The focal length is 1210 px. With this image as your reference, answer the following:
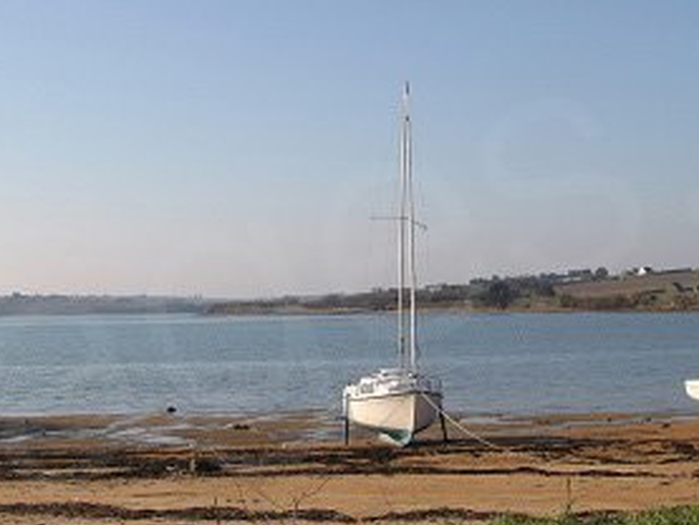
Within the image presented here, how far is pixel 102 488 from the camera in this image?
939 inches

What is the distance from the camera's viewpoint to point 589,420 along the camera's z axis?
41.2 meters

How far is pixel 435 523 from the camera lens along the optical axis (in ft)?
53.8

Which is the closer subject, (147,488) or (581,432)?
(147,488)

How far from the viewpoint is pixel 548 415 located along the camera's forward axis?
43067 mm

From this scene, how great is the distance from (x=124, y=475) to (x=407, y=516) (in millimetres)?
10440

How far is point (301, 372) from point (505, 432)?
3558 centimetres

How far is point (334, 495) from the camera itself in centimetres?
2098

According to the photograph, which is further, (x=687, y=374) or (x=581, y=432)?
(x=687, y=374)

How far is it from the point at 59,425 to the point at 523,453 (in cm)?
1888

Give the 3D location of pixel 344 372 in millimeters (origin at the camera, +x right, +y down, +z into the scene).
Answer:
(-280, 6401, 70429)

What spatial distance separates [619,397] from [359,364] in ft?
97.2

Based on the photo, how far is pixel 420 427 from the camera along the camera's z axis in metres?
32.2

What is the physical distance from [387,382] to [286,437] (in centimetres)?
474

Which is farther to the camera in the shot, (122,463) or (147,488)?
(122,463)

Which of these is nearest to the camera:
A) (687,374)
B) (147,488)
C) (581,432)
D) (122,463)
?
(147,488)

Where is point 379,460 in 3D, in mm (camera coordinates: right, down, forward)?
(732, 4761, 29024)

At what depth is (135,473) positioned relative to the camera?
26687mm

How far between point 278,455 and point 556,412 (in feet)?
54.1

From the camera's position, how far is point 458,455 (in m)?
29.9

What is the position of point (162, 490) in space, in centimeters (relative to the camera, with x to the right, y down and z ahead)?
(-349, 428, 2272)

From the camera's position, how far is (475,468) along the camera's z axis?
26602mm

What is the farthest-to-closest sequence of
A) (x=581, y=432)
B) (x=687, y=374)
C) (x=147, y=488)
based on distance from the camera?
(x=687, y=374)
(x=581, y=432)
(x=147, y=488)
